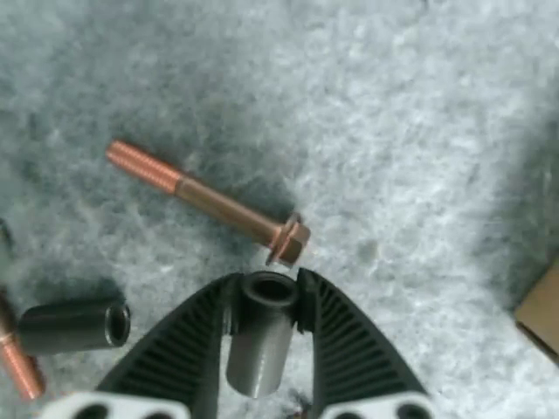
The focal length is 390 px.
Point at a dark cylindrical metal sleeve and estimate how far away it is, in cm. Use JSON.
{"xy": [72, 326], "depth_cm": 14.2}
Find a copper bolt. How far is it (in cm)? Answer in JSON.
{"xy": [286, 239], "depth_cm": 12.9}
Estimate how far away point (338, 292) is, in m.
0.11
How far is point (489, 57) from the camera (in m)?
0.13
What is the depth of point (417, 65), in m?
0.13
